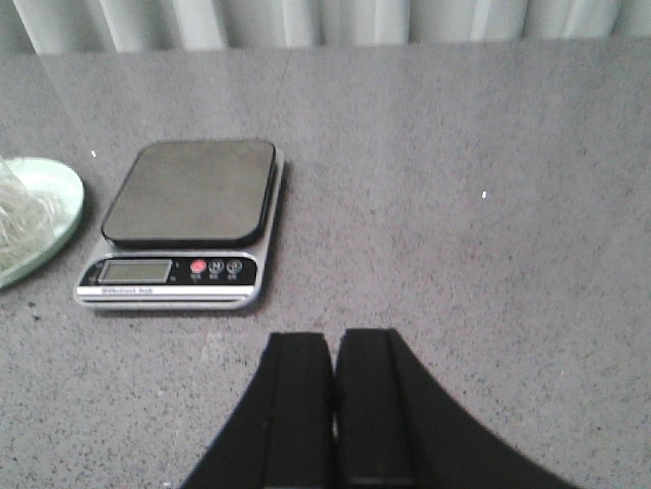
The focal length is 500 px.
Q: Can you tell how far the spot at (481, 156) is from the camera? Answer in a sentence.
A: It's about 0.518 m away.
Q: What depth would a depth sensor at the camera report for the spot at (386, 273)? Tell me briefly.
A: Looks like 0.413 m.
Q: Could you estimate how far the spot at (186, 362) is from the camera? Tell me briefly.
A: Looks like 0.367 m.
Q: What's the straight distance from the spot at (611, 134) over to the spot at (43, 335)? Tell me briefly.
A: Looks like 0.568 m.
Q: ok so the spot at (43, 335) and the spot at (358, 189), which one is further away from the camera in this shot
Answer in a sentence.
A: It would be the spot at (358, 189).
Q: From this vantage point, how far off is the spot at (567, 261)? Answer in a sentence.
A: It's about 0.411 m away.
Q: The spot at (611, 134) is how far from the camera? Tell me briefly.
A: Roughly 0.529 m.
